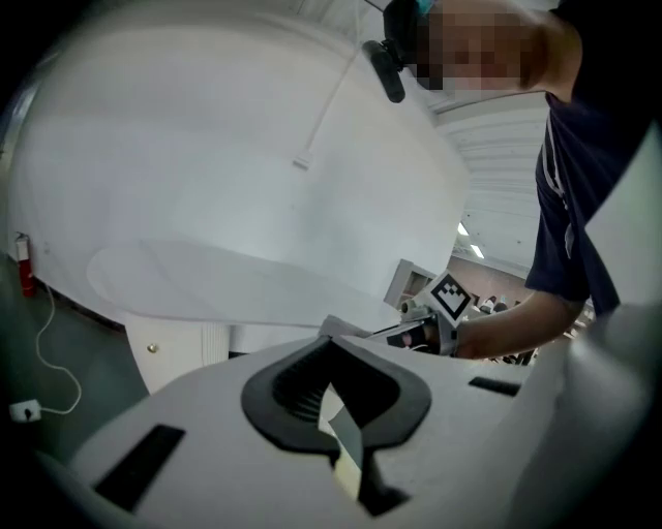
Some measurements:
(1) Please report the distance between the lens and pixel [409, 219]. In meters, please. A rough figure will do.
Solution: 1.17 meters
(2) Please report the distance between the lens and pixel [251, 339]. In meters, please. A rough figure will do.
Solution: 0.85 meters
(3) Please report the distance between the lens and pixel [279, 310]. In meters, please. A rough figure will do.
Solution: 0.41 meters
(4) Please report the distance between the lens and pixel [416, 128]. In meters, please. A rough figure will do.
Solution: 0.96 meters
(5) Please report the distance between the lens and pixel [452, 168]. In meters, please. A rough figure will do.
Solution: 1.30 meters
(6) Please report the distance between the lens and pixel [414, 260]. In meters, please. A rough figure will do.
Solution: 1.35 meters
